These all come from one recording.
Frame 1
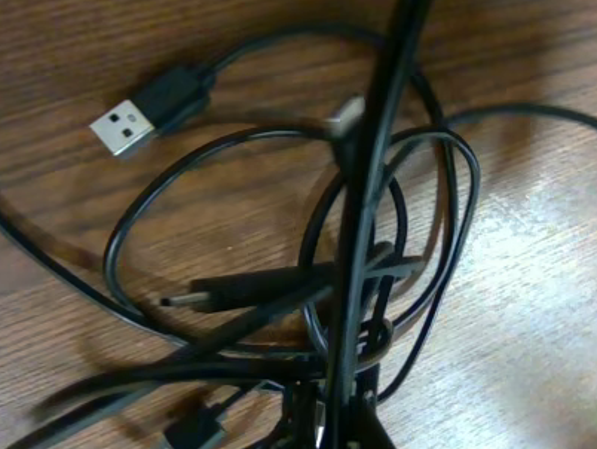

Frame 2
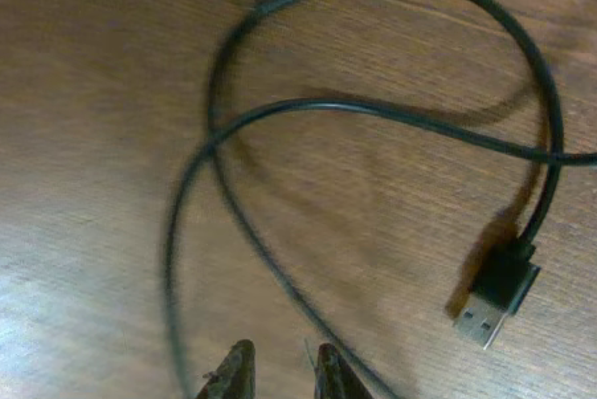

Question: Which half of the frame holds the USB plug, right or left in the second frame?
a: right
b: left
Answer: a

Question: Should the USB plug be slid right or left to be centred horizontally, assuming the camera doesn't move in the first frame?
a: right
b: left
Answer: a

